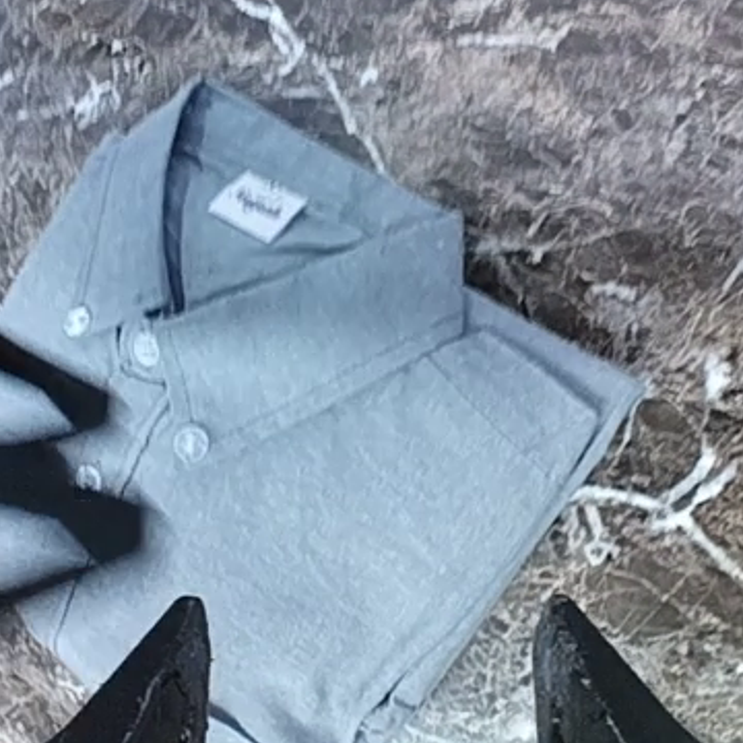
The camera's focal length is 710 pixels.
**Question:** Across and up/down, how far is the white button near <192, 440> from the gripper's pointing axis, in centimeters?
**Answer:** Left: 6.3 cm, down: 6.9 cm

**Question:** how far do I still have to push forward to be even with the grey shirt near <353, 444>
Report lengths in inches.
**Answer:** 4.7 in

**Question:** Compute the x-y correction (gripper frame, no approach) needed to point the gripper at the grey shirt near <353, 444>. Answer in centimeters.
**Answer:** Left: 0.6 cm, down: 6.2 cm

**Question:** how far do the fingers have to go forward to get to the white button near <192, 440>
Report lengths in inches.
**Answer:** 5.0 in

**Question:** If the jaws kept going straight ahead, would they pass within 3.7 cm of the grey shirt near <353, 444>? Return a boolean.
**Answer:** False

